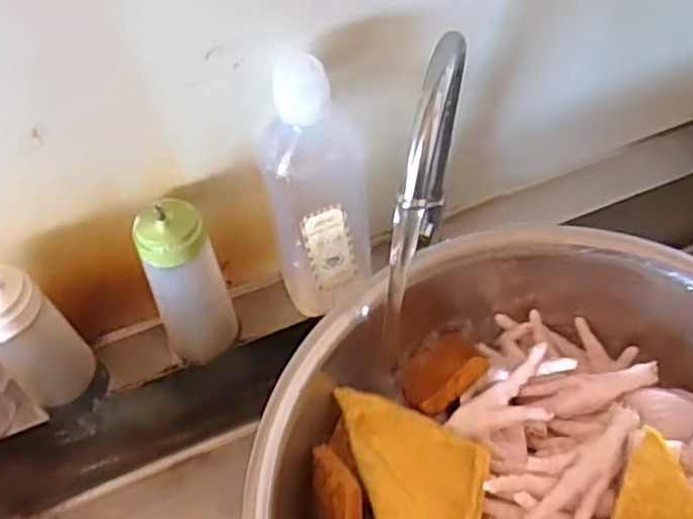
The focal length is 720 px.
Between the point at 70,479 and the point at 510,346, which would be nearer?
the point at 510,346

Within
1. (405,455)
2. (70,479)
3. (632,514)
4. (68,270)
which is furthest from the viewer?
(70,479)

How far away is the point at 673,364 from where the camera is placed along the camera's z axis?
25.16 inches

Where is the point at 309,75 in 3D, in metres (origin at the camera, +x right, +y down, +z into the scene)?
(-0.026, -0.131, 0.510)

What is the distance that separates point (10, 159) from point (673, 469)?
51.6cm

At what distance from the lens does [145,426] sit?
79.2 cm

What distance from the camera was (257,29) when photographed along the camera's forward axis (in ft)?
1.69

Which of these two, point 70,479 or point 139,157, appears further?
point 70,479

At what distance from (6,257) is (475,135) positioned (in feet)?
1.40

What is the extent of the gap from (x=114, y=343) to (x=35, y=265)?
0.18 metres

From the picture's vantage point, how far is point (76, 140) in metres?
0.52

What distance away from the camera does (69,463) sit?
757 mm

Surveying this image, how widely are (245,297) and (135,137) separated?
0.23 metres

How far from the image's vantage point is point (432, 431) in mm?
549

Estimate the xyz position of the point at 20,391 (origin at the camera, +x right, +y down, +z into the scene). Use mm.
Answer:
(-297, 121, 651)

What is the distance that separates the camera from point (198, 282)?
60.1 cm

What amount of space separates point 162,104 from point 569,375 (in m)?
0.37

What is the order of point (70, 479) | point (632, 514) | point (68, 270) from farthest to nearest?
1. point (70, 479)
2. point (68, 270)
3. point (632, 514)

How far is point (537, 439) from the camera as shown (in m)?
0.57

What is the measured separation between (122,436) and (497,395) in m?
0.43

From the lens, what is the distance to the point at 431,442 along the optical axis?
54.5 centimetres

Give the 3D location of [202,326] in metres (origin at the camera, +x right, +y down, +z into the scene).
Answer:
(-0.129, 0.060, 0.642)

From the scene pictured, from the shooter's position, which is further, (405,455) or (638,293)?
(638,293)
